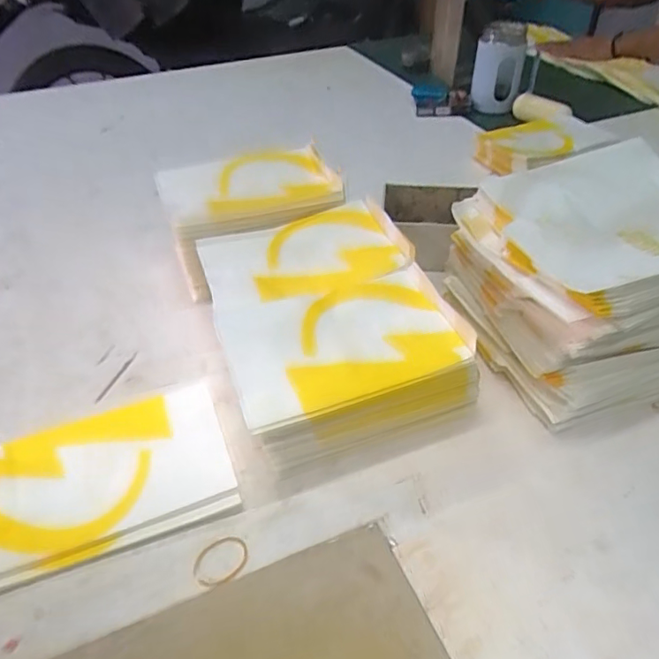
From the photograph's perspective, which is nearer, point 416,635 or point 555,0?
point 416,635

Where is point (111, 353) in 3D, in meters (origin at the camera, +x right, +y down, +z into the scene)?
(-0.207, 0.023, 0.515)

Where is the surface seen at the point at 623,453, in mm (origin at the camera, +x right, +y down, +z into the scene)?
(232, 98, 429)

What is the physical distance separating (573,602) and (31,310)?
562mm

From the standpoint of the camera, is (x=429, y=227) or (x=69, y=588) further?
(x=429, y=227)

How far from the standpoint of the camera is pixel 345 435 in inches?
16.24

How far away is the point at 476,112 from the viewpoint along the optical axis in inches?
37.08

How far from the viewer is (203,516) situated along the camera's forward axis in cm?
39.3

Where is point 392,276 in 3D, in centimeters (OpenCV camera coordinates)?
(5.6, -4.6, 47.7)

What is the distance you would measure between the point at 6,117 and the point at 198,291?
677mm

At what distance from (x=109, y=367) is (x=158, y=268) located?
0.17 meters

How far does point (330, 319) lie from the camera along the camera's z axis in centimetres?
44.6

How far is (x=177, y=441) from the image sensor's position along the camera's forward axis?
1.452 ft

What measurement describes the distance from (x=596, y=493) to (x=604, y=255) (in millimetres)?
180

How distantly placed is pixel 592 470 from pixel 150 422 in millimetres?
353

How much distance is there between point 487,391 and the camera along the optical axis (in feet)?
1.56

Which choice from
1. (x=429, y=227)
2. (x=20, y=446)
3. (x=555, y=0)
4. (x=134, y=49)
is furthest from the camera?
(x=134, y=49)

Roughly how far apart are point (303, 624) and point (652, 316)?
317 mm

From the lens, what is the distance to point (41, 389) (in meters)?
0.49

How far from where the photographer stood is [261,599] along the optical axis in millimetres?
351

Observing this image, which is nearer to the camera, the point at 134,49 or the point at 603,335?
the point at 603,335

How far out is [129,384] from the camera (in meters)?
0.49

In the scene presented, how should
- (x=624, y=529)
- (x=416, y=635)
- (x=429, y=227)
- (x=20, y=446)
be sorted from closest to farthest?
(x=416, y=635)
(x=624, y=529)
(x=20, y=446)
(x=429, y=227)
